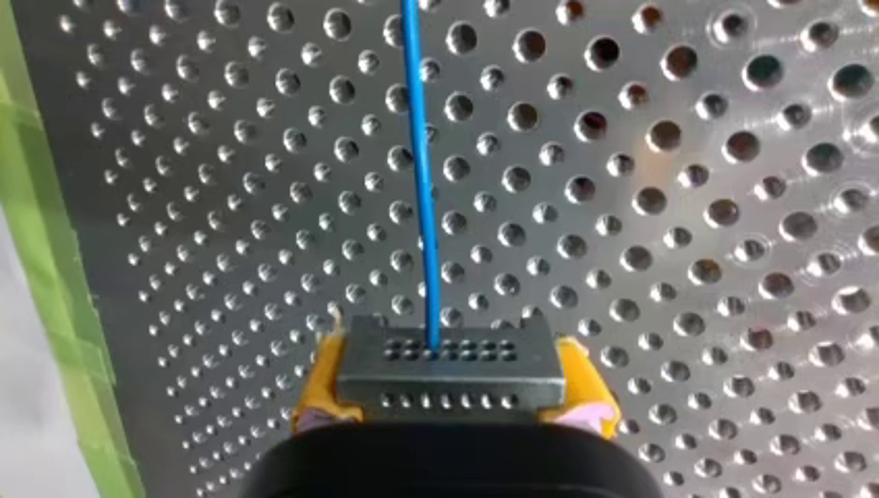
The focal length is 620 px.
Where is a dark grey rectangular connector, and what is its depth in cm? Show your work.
Position in the image: (490, 378)
Edge pixels: (341, 369), (560, 369)
Size in pixels = 560 − 341 = 219 px
Actual size ≈ 4.0 cm
Distance = focal length × actual size / size in pixels = 620 × 4.0 / 219 = 11.3 cm
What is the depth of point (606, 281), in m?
0.207
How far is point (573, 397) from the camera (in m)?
0.114
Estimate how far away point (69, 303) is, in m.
0.317
